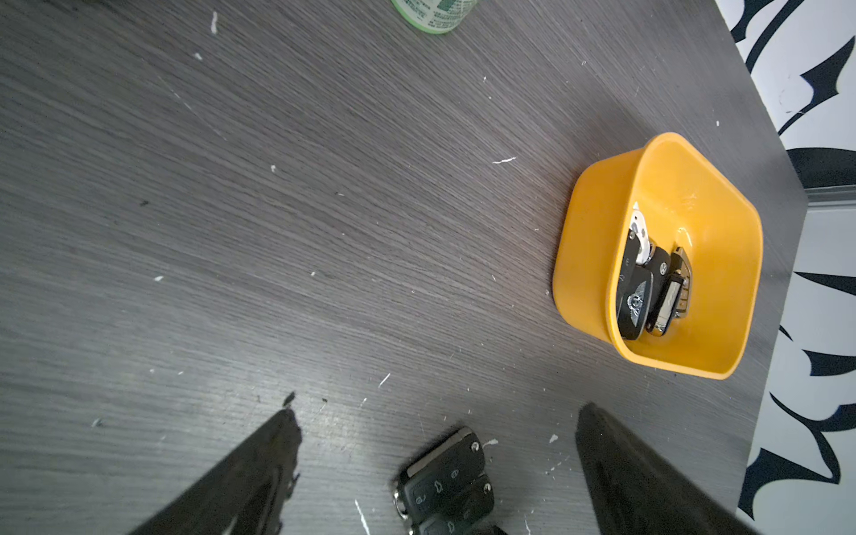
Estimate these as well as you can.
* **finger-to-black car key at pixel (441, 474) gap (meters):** 0.138
